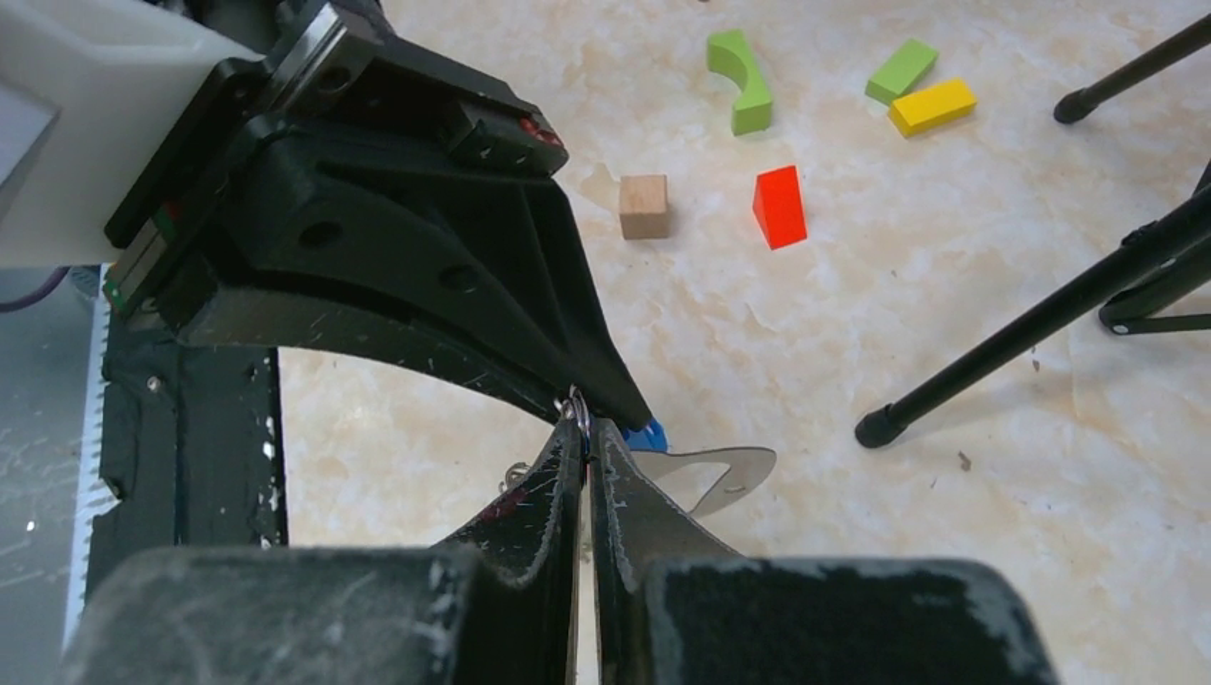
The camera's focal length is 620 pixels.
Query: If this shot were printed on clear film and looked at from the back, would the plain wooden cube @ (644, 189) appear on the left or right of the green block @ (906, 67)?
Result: right
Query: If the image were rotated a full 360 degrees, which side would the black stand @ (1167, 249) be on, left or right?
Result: right
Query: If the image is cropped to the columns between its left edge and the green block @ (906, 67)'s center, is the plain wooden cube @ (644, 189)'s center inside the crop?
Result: yes
